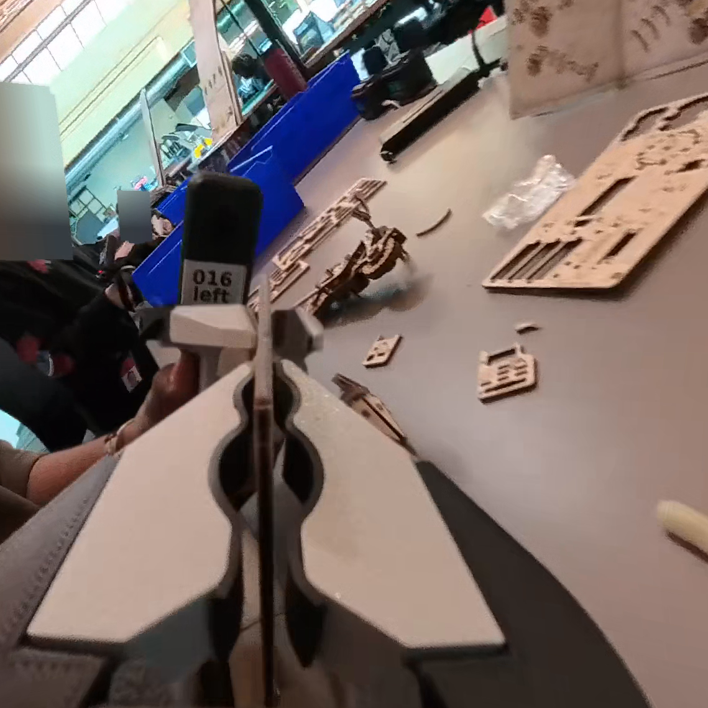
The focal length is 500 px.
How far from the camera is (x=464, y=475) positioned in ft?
0.807

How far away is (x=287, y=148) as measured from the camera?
3.463 feet

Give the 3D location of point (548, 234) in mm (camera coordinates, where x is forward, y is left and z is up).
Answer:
(350, -115, 71)

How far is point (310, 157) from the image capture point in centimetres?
108.9

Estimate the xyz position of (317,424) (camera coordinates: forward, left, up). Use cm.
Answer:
(10.4, 0.9, -1.5)

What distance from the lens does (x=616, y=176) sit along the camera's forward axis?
1.161 ft

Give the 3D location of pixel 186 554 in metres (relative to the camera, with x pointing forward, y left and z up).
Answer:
(0.069, 0.025, -0.030)

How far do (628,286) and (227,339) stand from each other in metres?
0.207

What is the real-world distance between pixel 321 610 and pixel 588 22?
499mm

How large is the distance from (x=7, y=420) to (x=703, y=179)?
5366 millimetres

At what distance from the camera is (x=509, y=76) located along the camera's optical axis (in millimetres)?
497

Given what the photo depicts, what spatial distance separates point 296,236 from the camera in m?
0.750

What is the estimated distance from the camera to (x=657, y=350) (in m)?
0.241

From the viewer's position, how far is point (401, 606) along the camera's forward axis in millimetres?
67

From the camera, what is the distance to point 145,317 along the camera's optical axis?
22.8 centimetres
